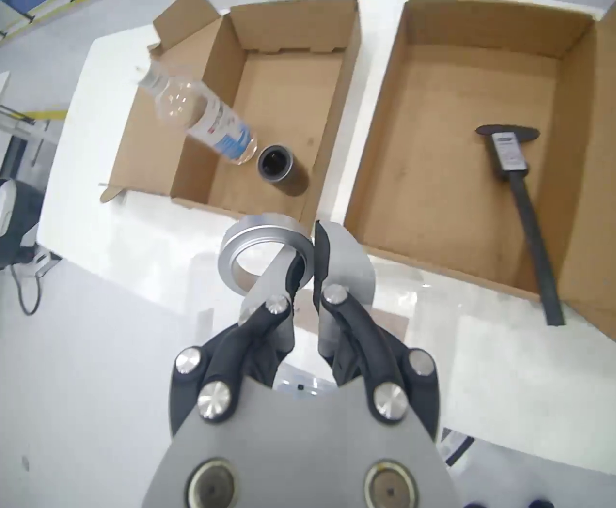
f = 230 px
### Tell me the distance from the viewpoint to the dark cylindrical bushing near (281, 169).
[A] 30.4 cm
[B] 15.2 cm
A

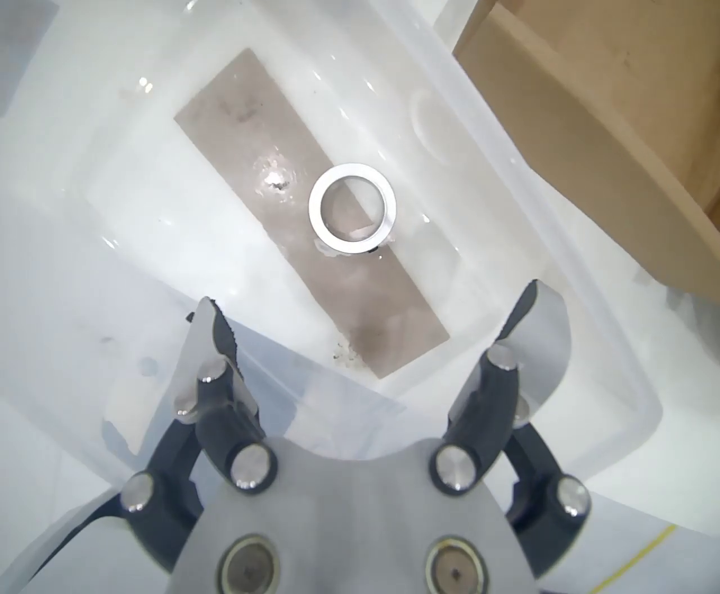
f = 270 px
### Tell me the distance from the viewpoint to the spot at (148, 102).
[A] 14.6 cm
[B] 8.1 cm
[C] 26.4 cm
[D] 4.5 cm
A

